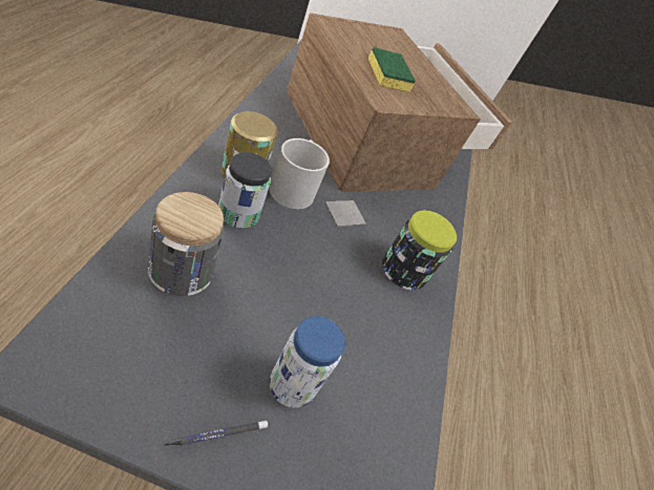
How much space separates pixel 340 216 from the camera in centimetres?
82.8

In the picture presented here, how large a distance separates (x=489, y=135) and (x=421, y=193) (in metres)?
0.176

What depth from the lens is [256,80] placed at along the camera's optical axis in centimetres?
243.8

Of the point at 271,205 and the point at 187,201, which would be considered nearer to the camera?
the point at 187,201

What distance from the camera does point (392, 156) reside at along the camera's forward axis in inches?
33.59

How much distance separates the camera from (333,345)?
1.664 feet

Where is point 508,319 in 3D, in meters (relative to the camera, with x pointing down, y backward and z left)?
(0.295, -1.872, -0.719)

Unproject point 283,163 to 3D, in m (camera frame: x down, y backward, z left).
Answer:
(-0.131, -0.755, 0.069)

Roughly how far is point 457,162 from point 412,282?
0.453m

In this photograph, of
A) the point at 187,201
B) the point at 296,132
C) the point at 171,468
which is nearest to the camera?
the point at 171,468

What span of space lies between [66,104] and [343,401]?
1.808 meters

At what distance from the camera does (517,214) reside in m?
2.396

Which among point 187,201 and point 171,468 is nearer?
point 171,468

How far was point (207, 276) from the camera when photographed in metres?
0.618

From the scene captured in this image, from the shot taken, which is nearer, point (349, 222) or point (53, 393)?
point (53, 393)

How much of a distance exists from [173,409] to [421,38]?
1.034 meters

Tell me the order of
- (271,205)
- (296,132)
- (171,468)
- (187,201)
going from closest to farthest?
(171,468) < (187,201) < (271,205) < (296,132)

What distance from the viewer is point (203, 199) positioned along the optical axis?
1.933ft

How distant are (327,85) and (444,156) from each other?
0.263 meters

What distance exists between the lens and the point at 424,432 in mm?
610

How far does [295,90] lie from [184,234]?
1.869 feet

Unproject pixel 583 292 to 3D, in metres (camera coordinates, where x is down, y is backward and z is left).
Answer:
(0.214, -2.146, -1.164)

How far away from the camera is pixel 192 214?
56.8 cm
